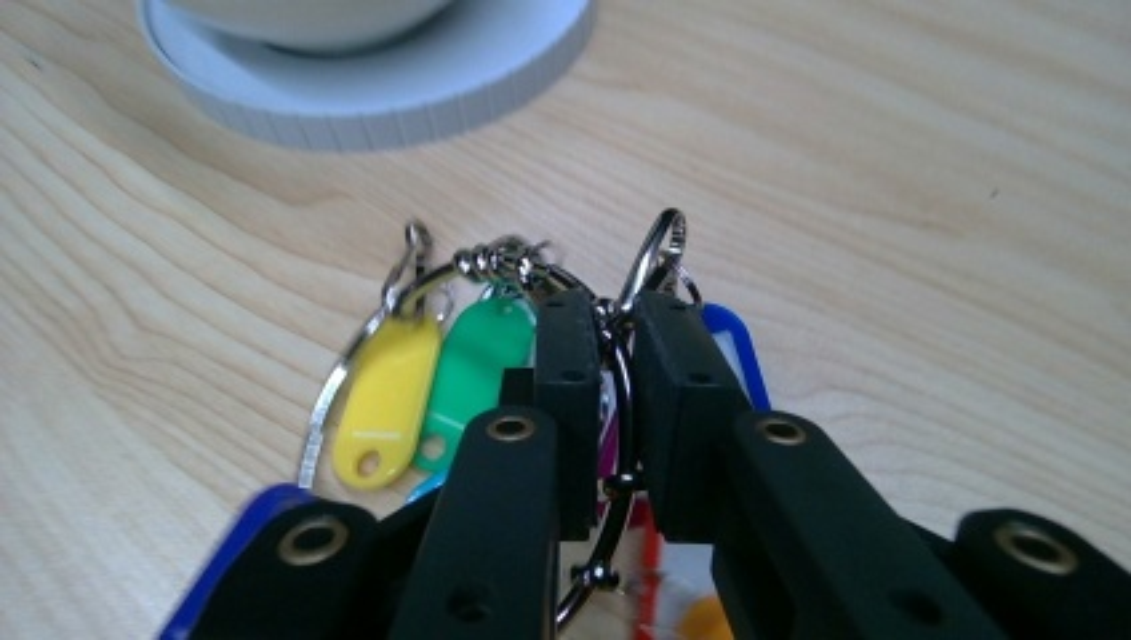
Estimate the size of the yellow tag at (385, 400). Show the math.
Actual size ≈ 4.4 cm
Endpoints: (364, 486), (406, 321)
Size in the image = √((406 − 364)² + (486 − 321)²) = 170 px
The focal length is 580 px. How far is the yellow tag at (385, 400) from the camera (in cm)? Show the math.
Distance from the camera = focal length × actual size / size in the image = 580 × 4.4 / 170 = 15.0 cm
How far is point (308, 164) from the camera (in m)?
0.188
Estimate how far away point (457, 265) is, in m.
0.164
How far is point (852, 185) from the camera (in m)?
0.186
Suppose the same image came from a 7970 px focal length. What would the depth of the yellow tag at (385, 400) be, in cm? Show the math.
Distance from the camera = focal length × actual size / size in the image = 7970 × 4.4 / 170 = 206.3 cm
